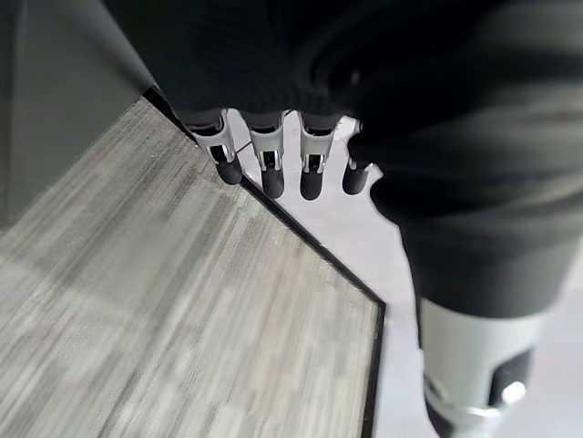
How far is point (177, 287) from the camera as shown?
56.9cm

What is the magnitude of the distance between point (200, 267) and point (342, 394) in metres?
0.618

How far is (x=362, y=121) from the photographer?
0.218ft

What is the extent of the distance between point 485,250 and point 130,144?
24.92 inches

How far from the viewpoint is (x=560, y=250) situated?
2.35 inches

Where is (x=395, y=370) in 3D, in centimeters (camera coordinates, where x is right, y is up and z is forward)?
(33.6, -45.1, 97.2)

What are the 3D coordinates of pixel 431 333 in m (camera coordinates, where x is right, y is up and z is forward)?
(0.040, -0.028, 0.084)

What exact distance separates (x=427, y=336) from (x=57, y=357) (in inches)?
21.76

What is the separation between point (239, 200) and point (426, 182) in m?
0.673

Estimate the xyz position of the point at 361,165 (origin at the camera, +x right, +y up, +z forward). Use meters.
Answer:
(0.035, 0.040, 0.156)

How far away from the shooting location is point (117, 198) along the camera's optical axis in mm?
517

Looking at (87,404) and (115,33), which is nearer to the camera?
(115,33)

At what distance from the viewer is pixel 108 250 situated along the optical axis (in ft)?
1.625

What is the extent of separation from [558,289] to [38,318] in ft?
1.903

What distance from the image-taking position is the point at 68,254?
45.6cm

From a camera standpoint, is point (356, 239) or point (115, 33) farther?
point (356, 239)

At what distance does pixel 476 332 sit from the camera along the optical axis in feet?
0.239

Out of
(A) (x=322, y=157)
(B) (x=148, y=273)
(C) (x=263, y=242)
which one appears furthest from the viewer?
(C) (x=263, y=242)

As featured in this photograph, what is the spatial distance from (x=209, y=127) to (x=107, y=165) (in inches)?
20.09

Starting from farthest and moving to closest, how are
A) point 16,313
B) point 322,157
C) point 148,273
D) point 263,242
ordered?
point 263,242, point 148,273, point 16,313, point 322,157

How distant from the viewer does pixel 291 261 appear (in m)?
0.809

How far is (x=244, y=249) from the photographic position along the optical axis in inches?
27.50

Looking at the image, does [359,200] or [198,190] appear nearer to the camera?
[198,190]
